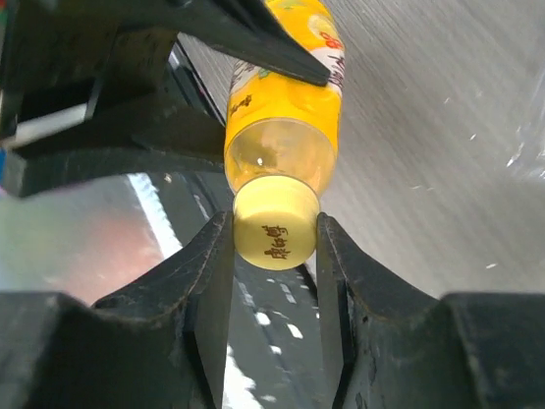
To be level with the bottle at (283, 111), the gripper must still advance 4.7 cm.
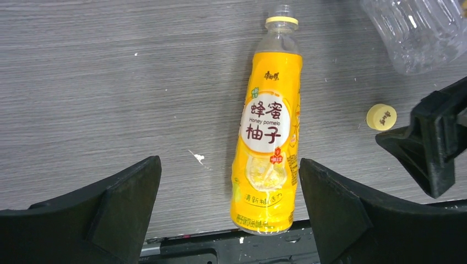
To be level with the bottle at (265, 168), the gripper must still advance 3.2 cm.
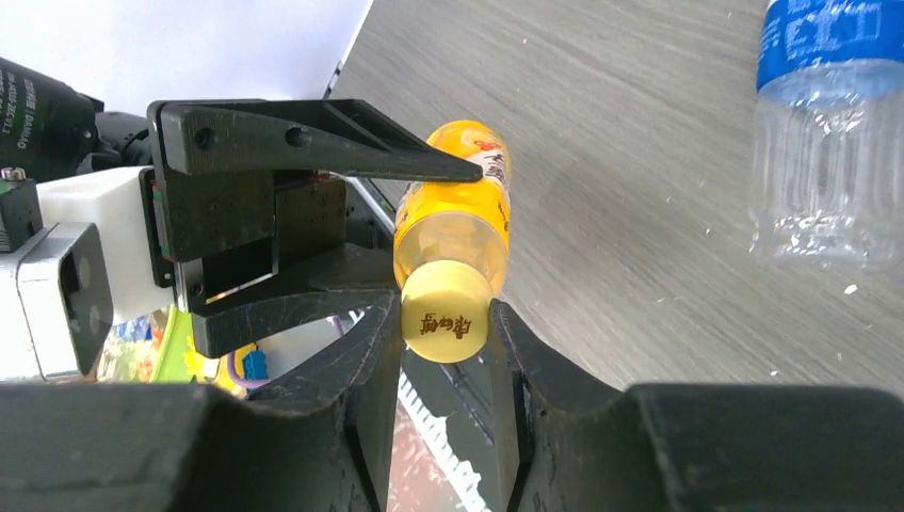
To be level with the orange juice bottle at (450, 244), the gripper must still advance 3.0 cm.
